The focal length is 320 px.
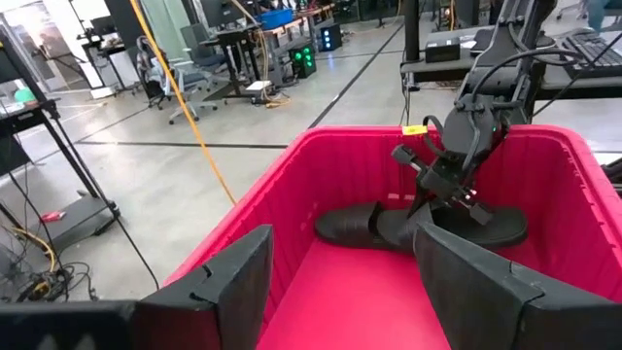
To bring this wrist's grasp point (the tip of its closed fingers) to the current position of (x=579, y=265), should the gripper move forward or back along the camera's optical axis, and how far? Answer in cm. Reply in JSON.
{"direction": "forward", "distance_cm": 25.0}

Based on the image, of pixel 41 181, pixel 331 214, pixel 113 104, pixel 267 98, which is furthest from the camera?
pixel 113 104

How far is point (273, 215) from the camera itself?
0.495 meters

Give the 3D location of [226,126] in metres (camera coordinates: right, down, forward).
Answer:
(-1.043, -0.619, 3.792)

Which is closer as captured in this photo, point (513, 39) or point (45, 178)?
point (513, 39)

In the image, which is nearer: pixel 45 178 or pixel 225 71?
pixel 45 178

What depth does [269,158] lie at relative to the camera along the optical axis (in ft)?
9.534

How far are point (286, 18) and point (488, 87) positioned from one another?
4.900 meters

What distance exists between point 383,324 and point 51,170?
4319 millimetres

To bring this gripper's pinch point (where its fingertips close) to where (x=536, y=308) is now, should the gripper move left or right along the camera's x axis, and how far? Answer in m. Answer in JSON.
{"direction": "right", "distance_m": 0.029}

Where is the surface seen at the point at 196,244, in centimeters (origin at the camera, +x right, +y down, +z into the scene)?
(-76.1, 43.2, 204.7)

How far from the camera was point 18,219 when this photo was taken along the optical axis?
7.794 ft

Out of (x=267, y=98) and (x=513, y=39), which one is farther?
(x=267, y=98)

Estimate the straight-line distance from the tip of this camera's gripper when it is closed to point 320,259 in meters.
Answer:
0.499

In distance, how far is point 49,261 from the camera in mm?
2095

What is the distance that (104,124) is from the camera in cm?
476.9

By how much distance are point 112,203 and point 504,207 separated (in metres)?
2.747

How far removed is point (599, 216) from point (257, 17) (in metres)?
4.763

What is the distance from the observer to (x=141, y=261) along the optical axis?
2008 millimetres

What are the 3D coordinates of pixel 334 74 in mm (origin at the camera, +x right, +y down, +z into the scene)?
(329, -1604, 4859)

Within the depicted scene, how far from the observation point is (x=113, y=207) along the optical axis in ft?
8.112

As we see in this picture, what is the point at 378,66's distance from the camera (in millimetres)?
4764

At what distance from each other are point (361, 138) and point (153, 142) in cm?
381.1

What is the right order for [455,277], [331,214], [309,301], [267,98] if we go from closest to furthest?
[455,277]
[309,301]
[331,214]
[267,98]

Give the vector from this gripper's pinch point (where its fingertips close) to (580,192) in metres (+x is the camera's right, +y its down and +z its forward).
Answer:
(0.310, -0.001, 0.263)

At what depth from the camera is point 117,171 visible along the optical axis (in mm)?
3259

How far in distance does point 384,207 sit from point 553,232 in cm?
27.0
